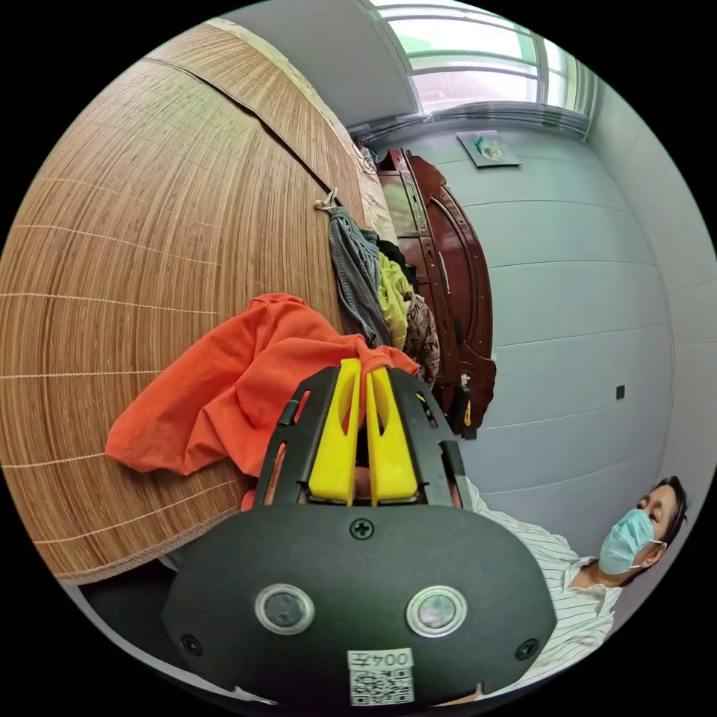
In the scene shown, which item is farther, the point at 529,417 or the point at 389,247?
the point at 529,417

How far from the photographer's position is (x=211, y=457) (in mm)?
188

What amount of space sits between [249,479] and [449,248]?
1.681m

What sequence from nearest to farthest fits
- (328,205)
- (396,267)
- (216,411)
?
1. (216,411)
2. (328,205)
3. (396,267)

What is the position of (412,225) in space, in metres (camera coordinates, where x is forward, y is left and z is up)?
(1.279, -0.363, 0.995)

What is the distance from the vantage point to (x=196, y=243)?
197 millimetres

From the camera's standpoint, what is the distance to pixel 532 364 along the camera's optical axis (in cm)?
123.2

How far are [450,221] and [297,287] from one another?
154.6 cm

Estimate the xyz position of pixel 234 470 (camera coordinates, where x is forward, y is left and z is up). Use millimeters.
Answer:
(221, 163, -134)

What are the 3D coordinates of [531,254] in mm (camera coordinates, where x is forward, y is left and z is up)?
(1163, -1302, 852)

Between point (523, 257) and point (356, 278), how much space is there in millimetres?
1517

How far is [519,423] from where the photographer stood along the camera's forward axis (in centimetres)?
127.5

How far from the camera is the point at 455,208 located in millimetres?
1301

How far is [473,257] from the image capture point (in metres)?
1.283

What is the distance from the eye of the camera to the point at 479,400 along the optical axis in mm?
1317

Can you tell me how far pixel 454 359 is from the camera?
1.269m

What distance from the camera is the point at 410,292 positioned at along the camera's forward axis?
693 mm

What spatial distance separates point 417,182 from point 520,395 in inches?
73.50

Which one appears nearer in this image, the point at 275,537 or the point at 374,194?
the point at 275,537

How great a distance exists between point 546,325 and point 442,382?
0.935m

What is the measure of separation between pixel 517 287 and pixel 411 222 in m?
0.910

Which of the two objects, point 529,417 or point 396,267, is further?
point 529,417

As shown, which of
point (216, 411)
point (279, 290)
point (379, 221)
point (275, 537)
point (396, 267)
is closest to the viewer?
point (275, 537)
